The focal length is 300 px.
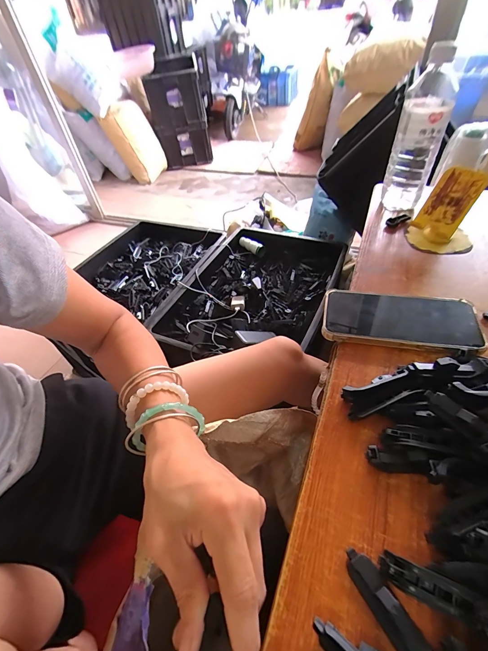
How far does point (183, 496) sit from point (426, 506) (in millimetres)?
189

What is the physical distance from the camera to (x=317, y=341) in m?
0.745

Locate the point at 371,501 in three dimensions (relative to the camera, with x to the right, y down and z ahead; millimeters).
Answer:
(101, 139, 225)

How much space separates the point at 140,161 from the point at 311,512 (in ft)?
8.635

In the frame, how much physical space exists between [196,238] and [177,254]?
10.0cm

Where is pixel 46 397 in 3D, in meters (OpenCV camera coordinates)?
(-0.217, 0.080, 0.327)

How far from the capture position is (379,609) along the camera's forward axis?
0.579 ft

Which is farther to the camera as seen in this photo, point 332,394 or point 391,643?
point 332,394

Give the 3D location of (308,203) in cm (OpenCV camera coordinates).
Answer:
(30.0, -56.5, 140.6)

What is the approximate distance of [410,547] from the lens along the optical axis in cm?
20.4

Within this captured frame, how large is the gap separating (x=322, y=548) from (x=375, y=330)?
0.746ft

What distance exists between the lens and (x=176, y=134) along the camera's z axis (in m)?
2.428

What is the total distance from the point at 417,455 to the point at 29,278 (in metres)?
0.333

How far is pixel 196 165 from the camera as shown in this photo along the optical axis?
2.564 m

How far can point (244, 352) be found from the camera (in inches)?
17.41

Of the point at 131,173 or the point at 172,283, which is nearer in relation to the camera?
the point at 172,283

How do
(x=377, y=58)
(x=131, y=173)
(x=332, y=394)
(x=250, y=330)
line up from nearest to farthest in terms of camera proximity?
(x=332, y=394) < (x=250, y=330) < (x=377, y=58) < (x=131, y=173)

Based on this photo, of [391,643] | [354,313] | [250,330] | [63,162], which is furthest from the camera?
[63,162]

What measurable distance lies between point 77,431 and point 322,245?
915mm

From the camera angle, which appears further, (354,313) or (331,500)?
(354,313)

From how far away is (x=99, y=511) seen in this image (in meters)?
0.363

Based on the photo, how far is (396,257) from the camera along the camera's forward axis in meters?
0.445

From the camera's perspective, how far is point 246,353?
44.0 cm
